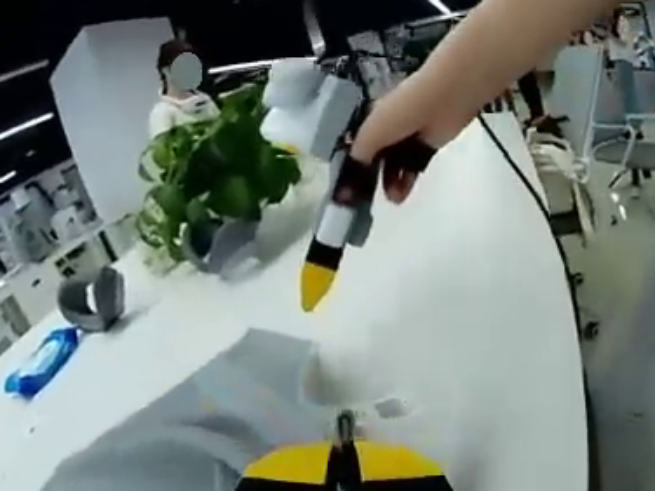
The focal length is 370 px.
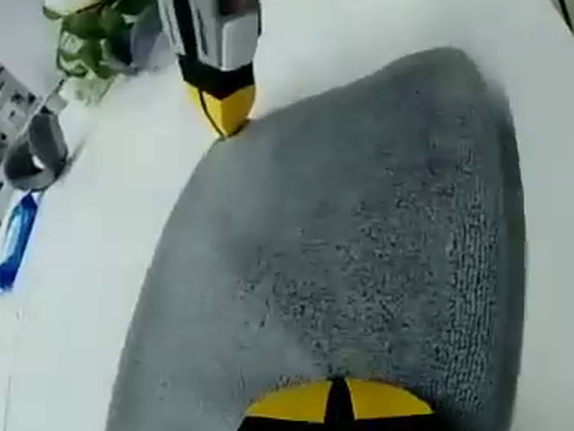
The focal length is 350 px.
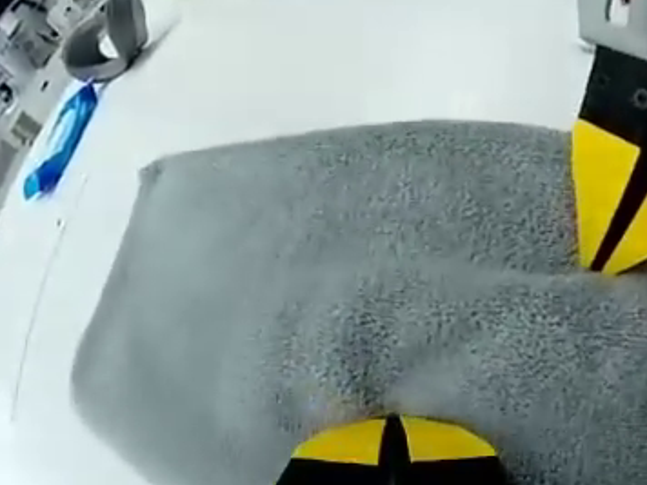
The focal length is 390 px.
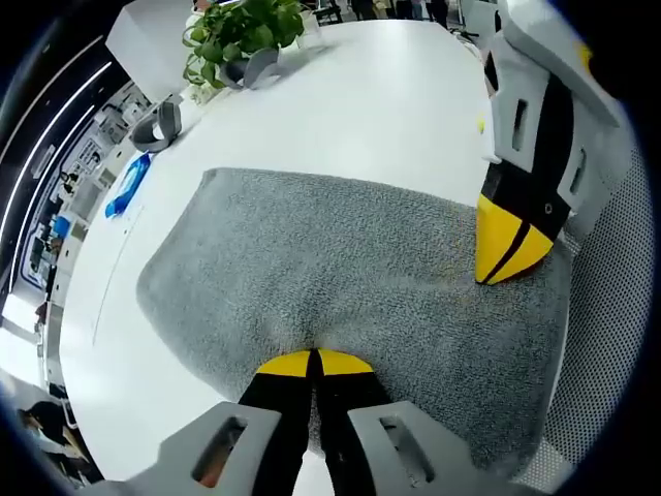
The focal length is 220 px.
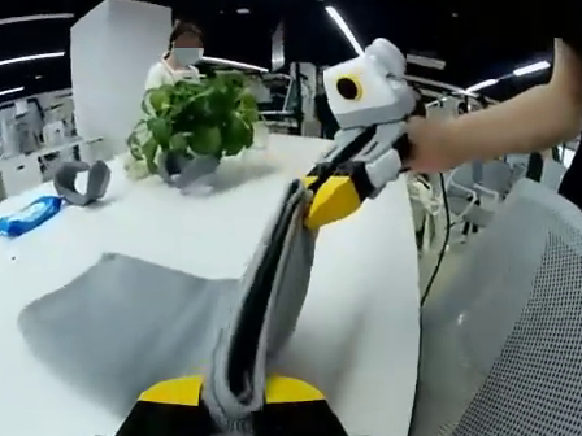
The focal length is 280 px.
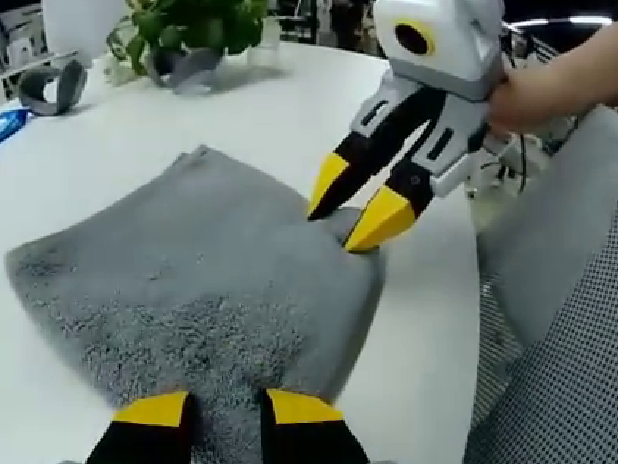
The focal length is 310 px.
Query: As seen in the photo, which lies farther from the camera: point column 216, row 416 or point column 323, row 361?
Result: point column 323, row 361
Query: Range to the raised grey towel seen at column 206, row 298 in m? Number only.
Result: 0.145
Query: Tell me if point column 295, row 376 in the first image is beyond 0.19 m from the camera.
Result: Yep.
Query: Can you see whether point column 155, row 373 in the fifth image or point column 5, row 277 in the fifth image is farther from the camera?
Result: point column 5, row 277 in the fifth image
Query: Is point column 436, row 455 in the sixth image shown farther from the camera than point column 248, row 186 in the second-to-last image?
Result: Nope.
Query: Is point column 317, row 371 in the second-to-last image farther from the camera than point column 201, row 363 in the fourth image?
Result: Yep.
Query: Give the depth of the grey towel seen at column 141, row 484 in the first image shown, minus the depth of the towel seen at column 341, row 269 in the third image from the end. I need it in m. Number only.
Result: 0.101
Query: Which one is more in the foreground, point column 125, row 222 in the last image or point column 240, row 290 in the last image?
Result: point column 240, row 290 in the last image
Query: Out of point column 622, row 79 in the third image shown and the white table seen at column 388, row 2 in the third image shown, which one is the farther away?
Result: white table seen at column 388, row 2 in the third image shown
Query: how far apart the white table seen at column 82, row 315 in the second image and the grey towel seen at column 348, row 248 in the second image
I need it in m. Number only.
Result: 0.241
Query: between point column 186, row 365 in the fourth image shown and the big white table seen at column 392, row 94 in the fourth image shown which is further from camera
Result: big white table seen at column 392, row 94 in the fourth image shown
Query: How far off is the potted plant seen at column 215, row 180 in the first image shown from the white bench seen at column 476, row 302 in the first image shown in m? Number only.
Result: 0.481
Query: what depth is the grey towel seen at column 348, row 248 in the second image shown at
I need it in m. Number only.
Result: 0.135
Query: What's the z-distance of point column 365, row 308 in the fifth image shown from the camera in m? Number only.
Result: 0.289
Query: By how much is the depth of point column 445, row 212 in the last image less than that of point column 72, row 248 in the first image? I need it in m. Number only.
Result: 2.193
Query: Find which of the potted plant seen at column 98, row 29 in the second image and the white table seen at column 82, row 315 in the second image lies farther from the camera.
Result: potted plant
